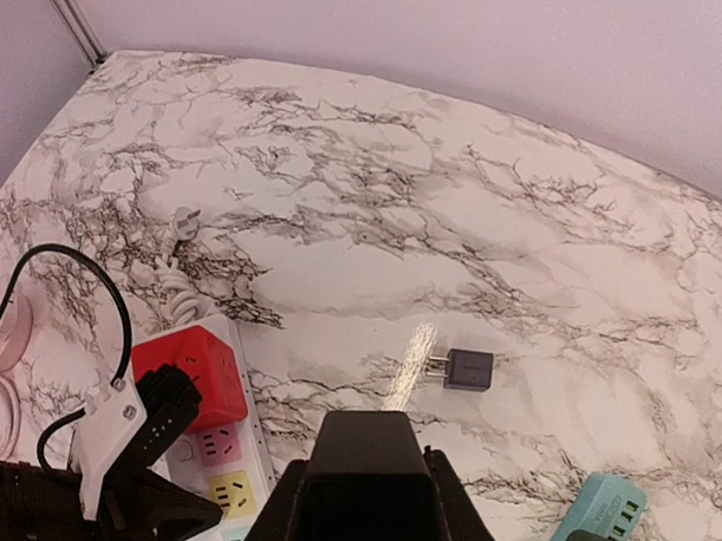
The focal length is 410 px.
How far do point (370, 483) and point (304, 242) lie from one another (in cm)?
31.6

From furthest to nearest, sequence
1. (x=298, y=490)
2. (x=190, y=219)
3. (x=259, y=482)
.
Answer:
(x=190, y=219)
(x=259, y=482)
(x=298, y=490)

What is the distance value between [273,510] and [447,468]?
41 millimetres

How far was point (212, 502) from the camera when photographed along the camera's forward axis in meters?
0.24

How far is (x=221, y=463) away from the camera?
268 millimetres

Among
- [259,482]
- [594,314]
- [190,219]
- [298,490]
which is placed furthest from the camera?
[190,219]

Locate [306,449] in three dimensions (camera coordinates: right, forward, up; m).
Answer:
(-0.042, 0.298, -0.141)

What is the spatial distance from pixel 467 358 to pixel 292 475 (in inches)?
9.09

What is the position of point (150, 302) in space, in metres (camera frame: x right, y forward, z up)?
(-0.205, 0.360, -0.032)

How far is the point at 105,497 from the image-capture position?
163 millimetres

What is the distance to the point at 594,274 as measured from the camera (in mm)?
342

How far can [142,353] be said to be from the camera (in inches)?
9.70

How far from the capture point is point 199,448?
27.3 cm

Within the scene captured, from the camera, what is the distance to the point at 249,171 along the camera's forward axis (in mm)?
417

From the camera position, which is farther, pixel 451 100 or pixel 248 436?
pixel 451 100

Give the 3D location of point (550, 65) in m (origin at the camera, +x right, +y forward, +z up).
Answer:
(0.204, 0.368, 0.219)

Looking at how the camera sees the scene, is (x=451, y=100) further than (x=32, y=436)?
Yes

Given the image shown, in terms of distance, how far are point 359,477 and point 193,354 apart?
0.671 feet

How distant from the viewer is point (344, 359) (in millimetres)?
328

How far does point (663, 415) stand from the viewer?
281 millimetres

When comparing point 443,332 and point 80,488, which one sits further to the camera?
point 443,332

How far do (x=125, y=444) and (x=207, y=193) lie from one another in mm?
304

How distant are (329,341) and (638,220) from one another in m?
0.34
